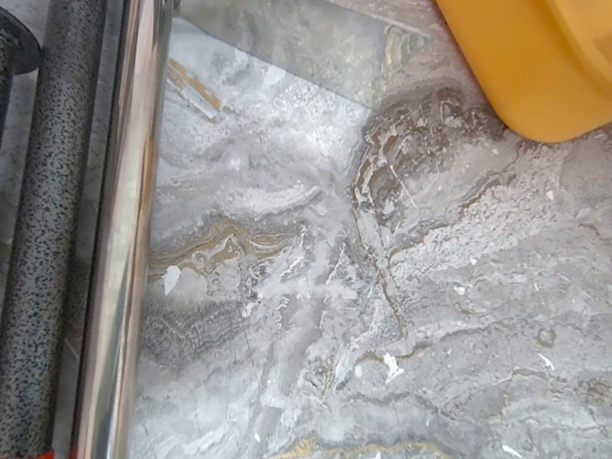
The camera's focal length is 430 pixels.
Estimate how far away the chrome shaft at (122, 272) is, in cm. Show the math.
Real size ≈ 1.9 cm
Opposite edges: (93, 269), (145, 275)
Size in pixels = √((145 − 93)² + (275 − 269)²) = 52 px
Distance from the camera = focal length × real size / size in pixels = 430 × 1.9 / 52 = 15.7 cm
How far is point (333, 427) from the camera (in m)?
0.202
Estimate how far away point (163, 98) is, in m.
0.186
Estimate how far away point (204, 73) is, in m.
0.213
